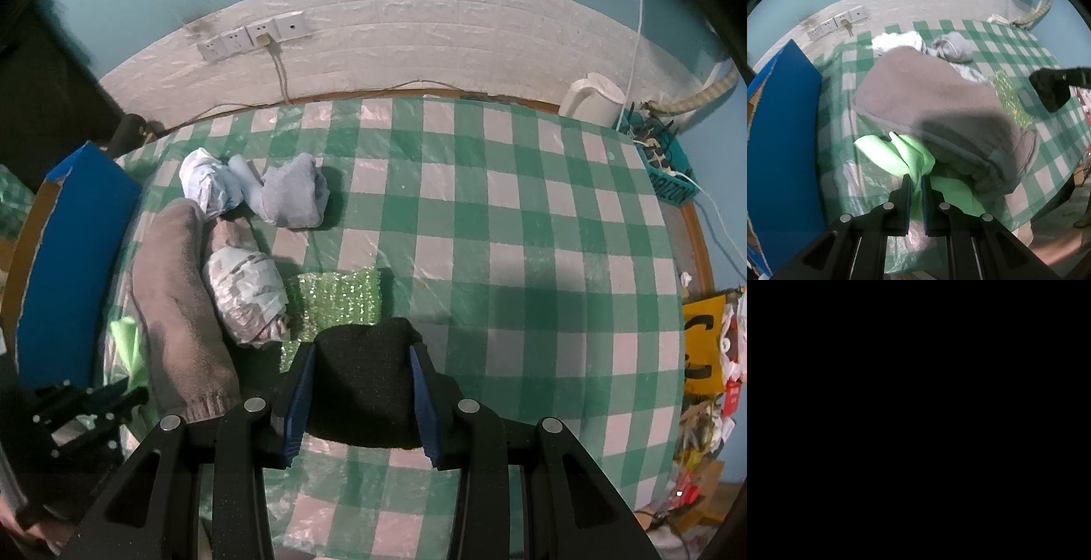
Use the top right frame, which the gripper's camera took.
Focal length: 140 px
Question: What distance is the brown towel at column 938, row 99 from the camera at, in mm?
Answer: 123 mm

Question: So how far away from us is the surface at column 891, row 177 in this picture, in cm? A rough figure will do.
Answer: 14 cm

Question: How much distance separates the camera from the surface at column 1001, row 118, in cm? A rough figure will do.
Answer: 10 cm

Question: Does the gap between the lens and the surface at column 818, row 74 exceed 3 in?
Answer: Yep

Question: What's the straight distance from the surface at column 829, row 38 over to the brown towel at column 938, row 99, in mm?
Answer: 838 mm

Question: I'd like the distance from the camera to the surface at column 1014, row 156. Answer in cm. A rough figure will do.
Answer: 9 cm

